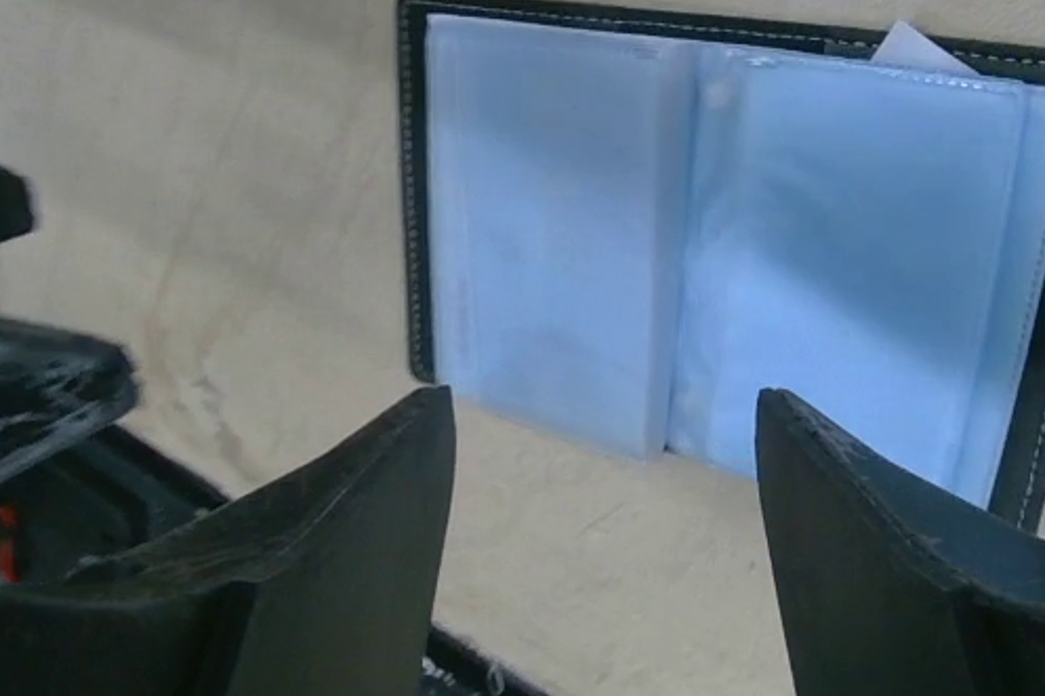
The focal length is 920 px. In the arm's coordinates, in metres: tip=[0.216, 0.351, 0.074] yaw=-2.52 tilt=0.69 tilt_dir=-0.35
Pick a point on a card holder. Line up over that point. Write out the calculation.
Card holder: pixel (692, 183)
Spot straight below the gripper: (716, 317)
Error right in the image ≈ -0.007 m
Error up in the image ≈ 0.028 m
Image right, in the arm's axes = (cos(yaw), sin(yaw)) = (cos(-2.52), sin(-2.52)) = (-0.813, -0.582)
Image up, in the arm's axes = (-sin(yaw), cos(yaw)) = (0.582, -0.813)
Move = error right * image right + error up * image up = -0.007 * (-0.813, -0.582) + 0.028 * (0.582, -0.813) = (0.022, -0.019) m
Goal = tip + move = (0.216, 0.351) + (0.022, -0.019) = (0.238, 0.332) m
Length of the move = sqrt(0.022^2 + (-0.019)^2) = 0.029 m
Already lined up (within 0.02 m)? 0.029 >= 0.02, so no
